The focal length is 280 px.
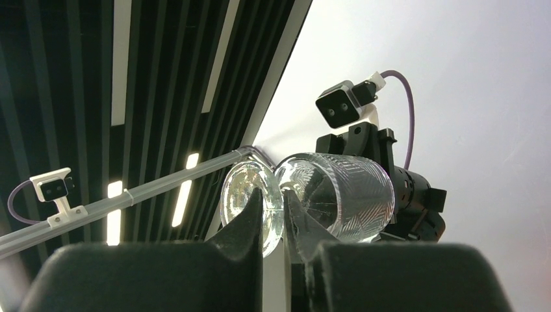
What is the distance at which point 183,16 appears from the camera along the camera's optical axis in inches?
69.67

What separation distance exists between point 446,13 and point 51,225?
0.954m

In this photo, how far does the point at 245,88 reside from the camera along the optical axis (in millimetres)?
2677

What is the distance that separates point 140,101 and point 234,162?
1.311 metres

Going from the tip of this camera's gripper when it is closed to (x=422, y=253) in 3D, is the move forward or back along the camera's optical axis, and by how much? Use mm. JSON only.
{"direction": "back", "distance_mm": 117}

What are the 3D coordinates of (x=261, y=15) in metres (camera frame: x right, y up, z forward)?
(-0.133, 1.145, 2.234)

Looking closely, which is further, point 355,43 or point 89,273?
point 355,43

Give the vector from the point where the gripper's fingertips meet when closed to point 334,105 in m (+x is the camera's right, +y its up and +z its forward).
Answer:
(0.064, 0.078, 0.166)

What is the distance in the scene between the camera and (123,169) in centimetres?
224.6

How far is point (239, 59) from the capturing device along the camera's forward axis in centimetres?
237.4

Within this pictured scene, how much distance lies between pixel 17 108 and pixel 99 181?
0.796 m

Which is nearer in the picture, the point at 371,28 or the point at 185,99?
the point at 371,28

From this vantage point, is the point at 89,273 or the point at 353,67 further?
the point at 353,67

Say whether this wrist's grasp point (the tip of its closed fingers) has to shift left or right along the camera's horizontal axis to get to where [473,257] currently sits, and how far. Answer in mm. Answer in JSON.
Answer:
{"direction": "right", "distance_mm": 24}

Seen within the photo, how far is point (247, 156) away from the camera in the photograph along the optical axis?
41.07 inches

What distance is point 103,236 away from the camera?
2698 millimetres

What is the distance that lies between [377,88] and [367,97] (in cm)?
2.4

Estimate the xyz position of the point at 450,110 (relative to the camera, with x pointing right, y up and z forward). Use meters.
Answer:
(0.390, 0.111, 0.631)

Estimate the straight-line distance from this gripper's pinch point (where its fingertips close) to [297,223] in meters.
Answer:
0.056

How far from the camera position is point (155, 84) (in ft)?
6.365

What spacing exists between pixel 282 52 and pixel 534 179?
2321 millimetres

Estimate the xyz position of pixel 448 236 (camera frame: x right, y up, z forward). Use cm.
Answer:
(43.7, -19.9, 71.4)

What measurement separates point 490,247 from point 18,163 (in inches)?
89.84

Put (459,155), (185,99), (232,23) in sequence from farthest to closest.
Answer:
(185,99) → (232,23) → (459,155)

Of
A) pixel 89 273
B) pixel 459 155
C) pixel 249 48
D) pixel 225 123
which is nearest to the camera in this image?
pixel 89 273

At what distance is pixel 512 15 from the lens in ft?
1.712

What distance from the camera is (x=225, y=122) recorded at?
2.805 m
